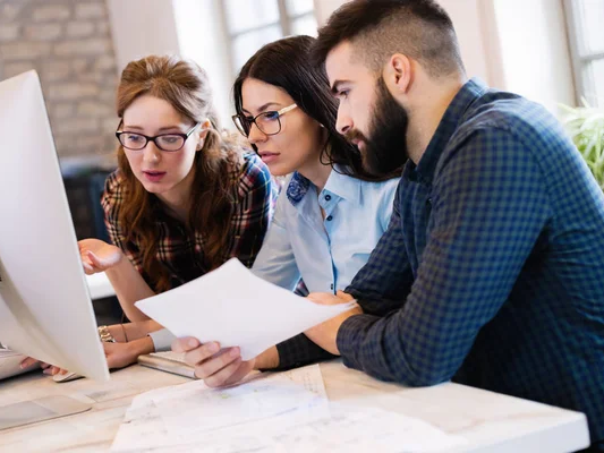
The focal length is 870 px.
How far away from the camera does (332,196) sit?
197 cm

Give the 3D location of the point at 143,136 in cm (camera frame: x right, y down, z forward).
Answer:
(-40, -23, 217)

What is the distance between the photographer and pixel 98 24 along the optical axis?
18.3 feet

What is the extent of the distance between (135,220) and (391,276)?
111 centimetres

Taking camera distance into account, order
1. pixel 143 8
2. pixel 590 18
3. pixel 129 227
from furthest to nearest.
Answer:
pixel 143 8, pixel 590 18, pixel 129 227

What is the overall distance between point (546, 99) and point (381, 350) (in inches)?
93.4

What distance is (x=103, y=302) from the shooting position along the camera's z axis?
3337mm

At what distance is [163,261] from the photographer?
242cm

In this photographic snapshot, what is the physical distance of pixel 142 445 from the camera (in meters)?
1.07

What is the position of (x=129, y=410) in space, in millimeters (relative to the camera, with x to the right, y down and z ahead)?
(-254, 271, 1276)

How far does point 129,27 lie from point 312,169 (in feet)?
12.4

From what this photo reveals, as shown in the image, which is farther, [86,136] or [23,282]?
[86,136]

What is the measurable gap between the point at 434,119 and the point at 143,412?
0.61 meters

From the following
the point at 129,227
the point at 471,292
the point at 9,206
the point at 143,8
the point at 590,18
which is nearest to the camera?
the point at 471,292

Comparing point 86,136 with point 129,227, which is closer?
point 129,227

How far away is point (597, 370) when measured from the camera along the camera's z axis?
1.12m

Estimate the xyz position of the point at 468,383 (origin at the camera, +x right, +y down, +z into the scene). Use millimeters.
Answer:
(242, 228, 1263)

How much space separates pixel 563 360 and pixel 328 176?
987 mm

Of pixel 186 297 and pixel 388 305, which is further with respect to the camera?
pixel 388 305

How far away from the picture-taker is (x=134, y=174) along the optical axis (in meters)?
2.37

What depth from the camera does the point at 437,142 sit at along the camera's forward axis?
4.22 ft

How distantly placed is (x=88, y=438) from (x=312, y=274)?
3.09ft

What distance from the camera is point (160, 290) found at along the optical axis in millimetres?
2417
